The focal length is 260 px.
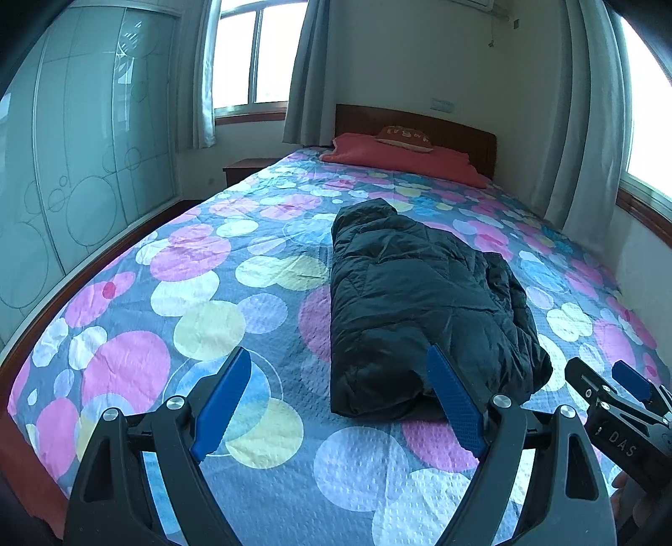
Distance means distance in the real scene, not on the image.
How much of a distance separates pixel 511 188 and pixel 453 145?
0.52 metres

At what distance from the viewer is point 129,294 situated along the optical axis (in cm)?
34.1

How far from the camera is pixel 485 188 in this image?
1.26 meters

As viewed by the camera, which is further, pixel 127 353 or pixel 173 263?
pixel 173 263

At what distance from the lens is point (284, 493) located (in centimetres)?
16.6

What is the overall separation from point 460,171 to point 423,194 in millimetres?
601

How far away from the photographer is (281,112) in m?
1.65

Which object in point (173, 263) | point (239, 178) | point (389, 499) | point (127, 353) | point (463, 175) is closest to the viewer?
point (389, 499)

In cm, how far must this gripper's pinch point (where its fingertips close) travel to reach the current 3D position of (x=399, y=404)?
12.7

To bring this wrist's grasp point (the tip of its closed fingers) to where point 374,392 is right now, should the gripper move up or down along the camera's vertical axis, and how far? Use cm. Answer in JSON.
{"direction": "down", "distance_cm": 6.0}

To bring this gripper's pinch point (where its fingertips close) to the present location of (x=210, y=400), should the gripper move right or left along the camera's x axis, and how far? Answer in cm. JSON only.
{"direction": "left", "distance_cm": 4.4}

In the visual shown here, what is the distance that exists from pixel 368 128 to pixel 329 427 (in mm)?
1837

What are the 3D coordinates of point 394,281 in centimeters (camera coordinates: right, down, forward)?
(6.2, 0.0, 28.3)

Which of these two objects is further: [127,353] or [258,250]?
[258,250]

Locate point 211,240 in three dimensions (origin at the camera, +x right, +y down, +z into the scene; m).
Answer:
(-0.282, -0.091, 0.515)

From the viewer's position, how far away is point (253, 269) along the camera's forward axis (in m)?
0.44

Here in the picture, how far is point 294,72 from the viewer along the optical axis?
1345 millimetres

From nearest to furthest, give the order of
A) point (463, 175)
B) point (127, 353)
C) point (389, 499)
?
point (389, 499)
point (127, 353)
point (463, 175)

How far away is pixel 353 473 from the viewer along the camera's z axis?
18.8 cm

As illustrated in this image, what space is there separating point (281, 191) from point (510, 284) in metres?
0.74

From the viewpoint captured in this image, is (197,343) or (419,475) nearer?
(419,475)

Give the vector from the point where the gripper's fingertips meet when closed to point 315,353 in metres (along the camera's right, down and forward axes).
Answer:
(-0.029, 0.055, 0.177)

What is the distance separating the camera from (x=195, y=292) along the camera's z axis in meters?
0.37

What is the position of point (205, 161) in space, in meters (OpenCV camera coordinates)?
(-1.197, -1.070, 1.910)

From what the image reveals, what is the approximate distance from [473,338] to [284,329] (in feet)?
0.76

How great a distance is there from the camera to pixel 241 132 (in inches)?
68.77

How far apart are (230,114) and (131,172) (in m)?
0.99
